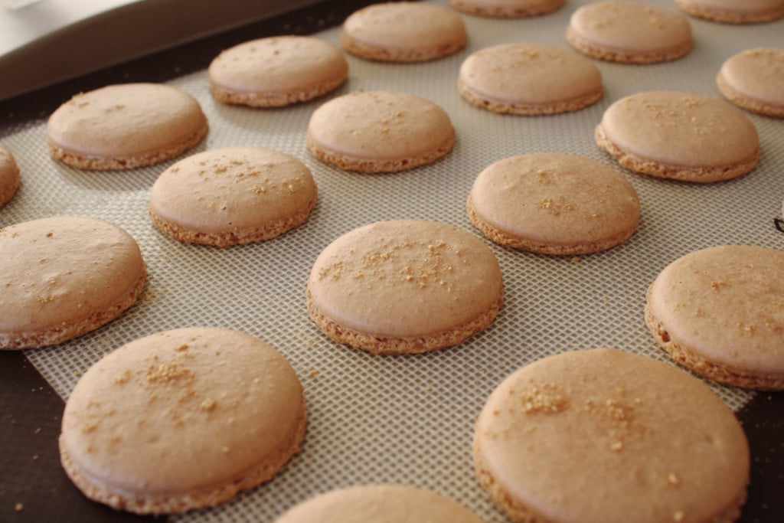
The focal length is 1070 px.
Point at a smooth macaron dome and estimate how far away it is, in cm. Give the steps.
Pixel: (182, 421)
Endpoints: (62, 452), (302, 390)
Size in the image = sqrt((302 - 62)^2 + (452 - 390)^2) = 248 px
Physical size ≈ 4.2 cm
Distance from the camera = focal length * physical size / size in the image = 1070 * 4.2 / 248 = 18.1 cm
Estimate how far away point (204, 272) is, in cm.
22.6
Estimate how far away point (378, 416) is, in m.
0.193
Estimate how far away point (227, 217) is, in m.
0.230
